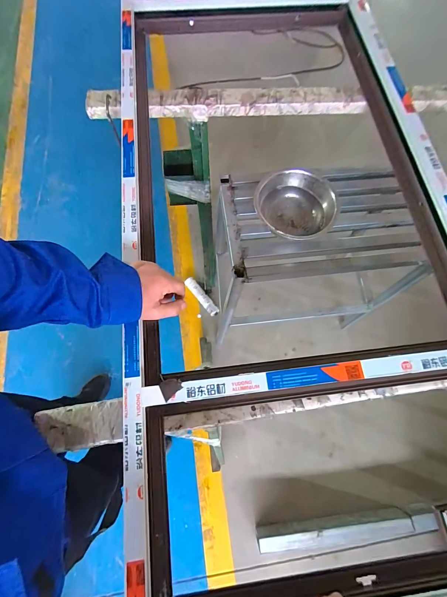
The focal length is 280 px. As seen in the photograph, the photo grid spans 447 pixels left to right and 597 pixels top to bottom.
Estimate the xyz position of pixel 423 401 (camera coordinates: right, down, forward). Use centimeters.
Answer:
(88.5, 45.7, 125.5)

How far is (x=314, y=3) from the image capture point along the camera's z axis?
83.5 cm

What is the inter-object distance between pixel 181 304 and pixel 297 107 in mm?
654

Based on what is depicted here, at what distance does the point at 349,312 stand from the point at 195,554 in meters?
1.068

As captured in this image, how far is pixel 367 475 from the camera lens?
1183 millimetres

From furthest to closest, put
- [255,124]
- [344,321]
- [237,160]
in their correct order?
[237,160], [255,124], [344,321]

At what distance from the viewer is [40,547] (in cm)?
24.9

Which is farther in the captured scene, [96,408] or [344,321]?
[344,321]

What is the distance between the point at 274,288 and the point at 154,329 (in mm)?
947

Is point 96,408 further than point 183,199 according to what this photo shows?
No

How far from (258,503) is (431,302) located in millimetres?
1164

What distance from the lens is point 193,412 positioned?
48.5 centimetres

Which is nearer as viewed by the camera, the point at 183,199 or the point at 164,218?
the point at 183,199

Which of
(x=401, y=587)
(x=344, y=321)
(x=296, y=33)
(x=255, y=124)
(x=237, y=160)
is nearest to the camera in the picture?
(x=401, y=587)

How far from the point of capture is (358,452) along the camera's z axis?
119.3cm

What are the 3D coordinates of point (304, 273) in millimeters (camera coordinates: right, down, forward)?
(201, -61, 706)

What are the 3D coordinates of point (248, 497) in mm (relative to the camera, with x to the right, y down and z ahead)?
(100, 794, 1134)

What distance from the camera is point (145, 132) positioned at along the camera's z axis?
2.610 feet

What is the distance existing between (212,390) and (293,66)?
2444 millimetres

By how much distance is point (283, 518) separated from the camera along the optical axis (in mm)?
1118

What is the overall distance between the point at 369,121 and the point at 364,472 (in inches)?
69.78

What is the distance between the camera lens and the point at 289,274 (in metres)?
0.700

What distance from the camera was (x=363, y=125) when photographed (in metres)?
1.628
